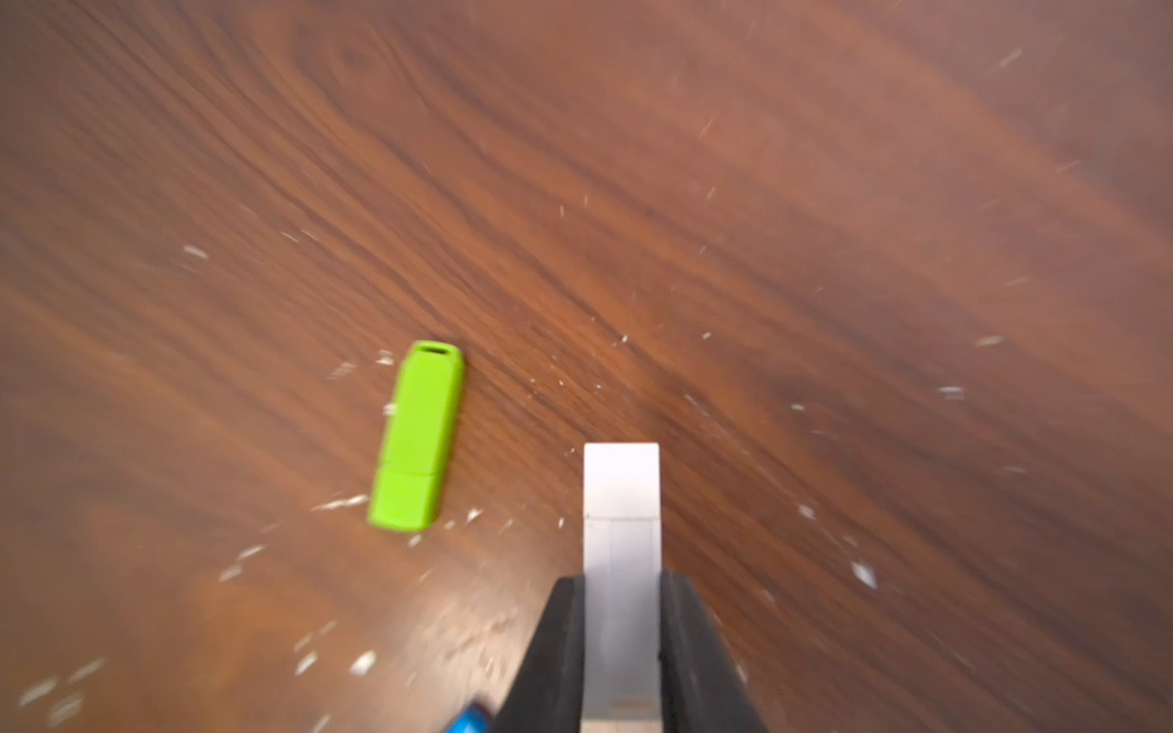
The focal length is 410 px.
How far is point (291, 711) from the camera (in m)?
0.127
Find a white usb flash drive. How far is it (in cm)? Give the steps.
Location: (621, 495)
Opposite edges: (585, 582), (659, 583)
Size in the image = √((659 - 585)² + (583 - 582)²) = 74 px
Physical size ≈ 1.5 cm
Depth = focal length × physical size / size in the image = 410 × 1.5 / 74 = 8.3 cm
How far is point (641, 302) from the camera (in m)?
0.153
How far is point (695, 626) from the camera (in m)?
0.074
